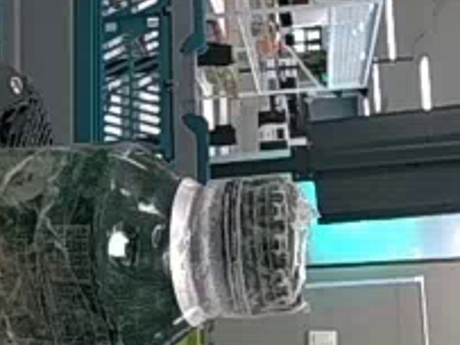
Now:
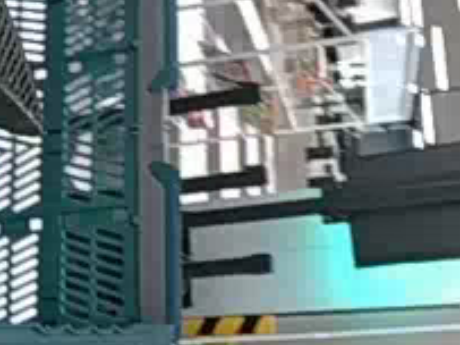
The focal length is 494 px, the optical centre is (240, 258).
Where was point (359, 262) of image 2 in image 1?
[323, 218]
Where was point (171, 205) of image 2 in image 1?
[202, 152]
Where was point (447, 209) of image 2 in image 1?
[403, 171]
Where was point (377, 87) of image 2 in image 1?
[338, 53]
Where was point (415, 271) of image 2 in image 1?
[368, 229]
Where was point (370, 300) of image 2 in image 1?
[326, 256]
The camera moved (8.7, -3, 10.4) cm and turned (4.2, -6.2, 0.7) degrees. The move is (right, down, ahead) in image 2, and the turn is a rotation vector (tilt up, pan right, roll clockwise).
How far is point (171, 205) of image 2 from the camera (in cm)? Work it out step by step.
In image 1: (202, 152)
Lens distortion: small
Without the rotation = (202, 152) rotated by (-4.2, 6.2, -0.7) degrees = (255, 190)
Shift in x = 255 - 171 = 84 px
Pixels from centre = 255 - 240 = 15 px
Depth = (focal length * move right - pixels from centre * move ahead) / shift = (494 * 8.7 - 15 * 10.4) / 84 = (4297.8 - 156) / 84 = 4141.8 / 84 = 49.3 cm
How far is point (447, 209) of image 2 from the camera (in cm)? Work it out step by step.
In image 1: (403, 171)
Lens distortion: small
Without the rotation = (403, 171) rotated by (-4.2, 6.2, -0.7) degrees = (462, 203)
Shift in x = 462 - 447 = 15 px
Pixels from centre = 462 - 240 = 222 px
Depth = (focal length * move right - pixels from centre * move ahead) / shift = (494 * 8.7 - 222 * 10.4) / 15 = (4297.8 - 2308.8) / 15 = 1989 / 15 = 132.6 cm
